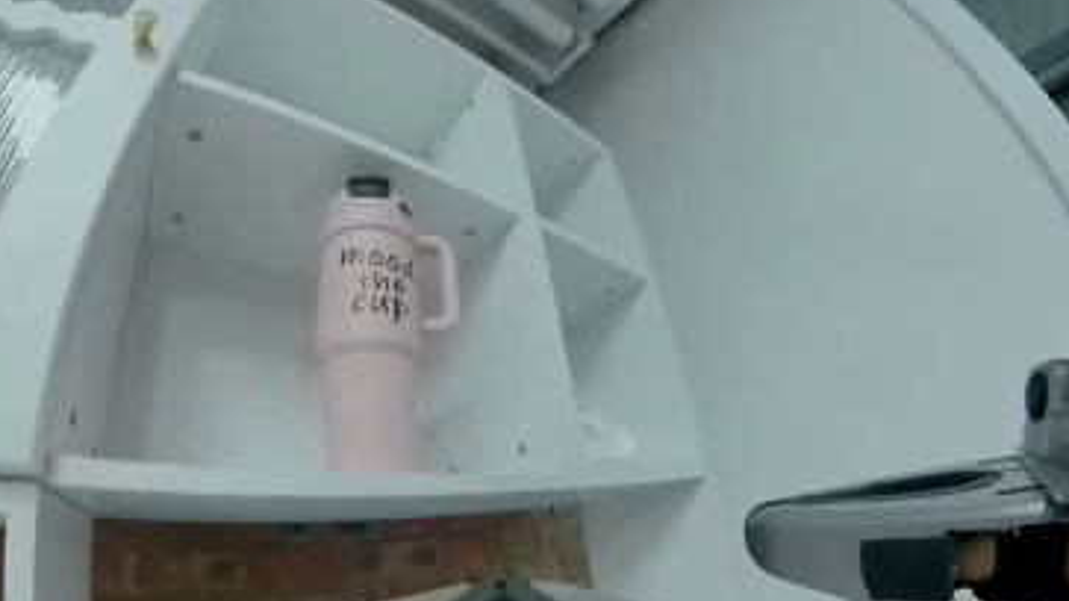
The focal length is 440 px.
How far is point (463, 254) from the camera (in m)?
0.562
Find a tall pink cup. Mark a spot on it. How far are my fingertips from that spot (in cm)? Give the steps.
Where the fingertips would meet: pixel (519, 573), depth ≈ 11.0 cm
Tall pink cup: pixel (366, 331), depth ≈ 33.0 cm
Ahead = object depth − fingertip depth = 33.0 − 11.0 = 22.0 cm
Right of the fingertips ≈ -10.1 cm
Down from the fingertips ≈ -8.2 cm
Total distance = √(ahead² + right² + down²) = √(22.0² + (-10.1)² + (-8.2)²) = 25.6 cm
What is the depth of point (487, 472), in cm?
48.5
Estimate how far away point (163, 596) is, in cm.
38.3
